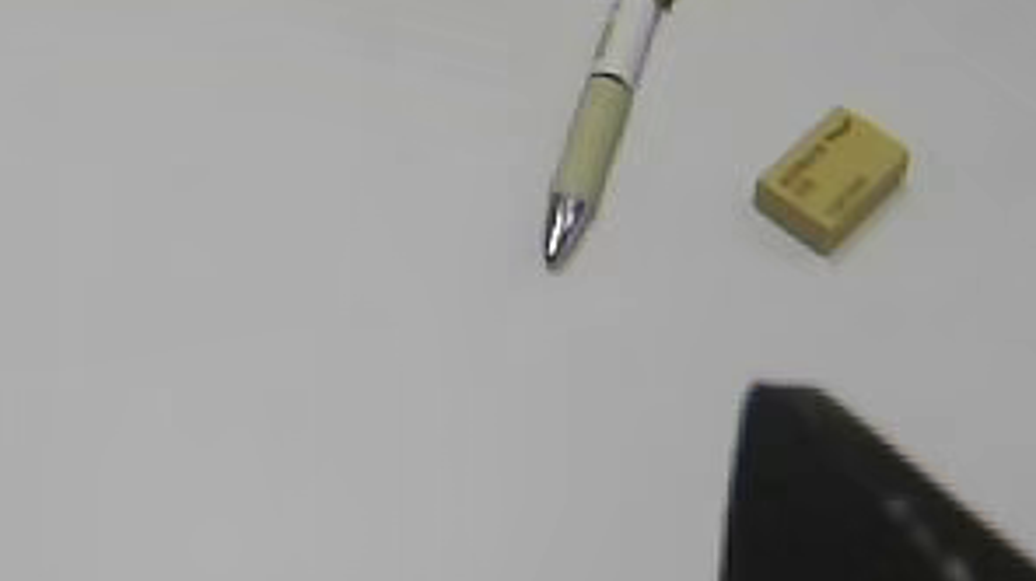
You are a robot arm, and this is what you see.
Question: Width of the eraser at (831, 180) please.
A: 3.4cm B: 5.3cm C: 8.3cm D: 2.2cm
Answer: D

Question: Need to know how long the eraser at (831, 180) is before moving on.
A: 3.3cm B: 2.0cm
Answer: A

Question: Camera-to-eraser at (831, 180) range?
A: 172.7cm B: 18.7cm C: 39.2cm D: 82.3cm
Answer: C

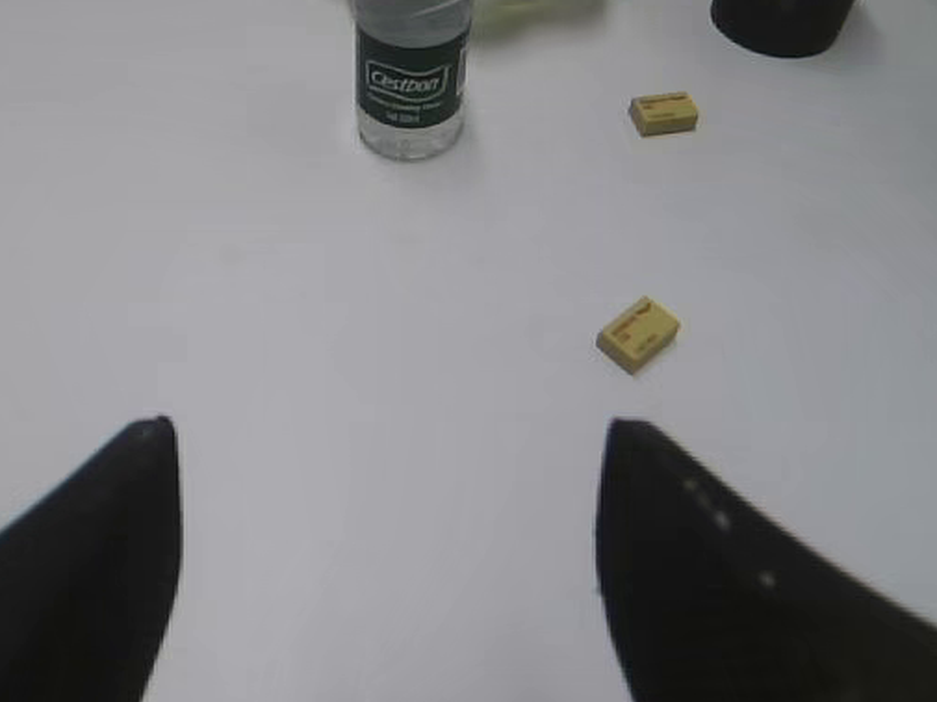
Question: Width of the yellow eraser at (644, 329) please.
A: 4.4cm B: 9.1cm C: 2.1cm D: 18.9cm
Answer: C

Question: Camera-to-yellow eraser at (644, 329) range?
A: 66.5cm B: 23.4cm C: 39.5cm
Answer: C

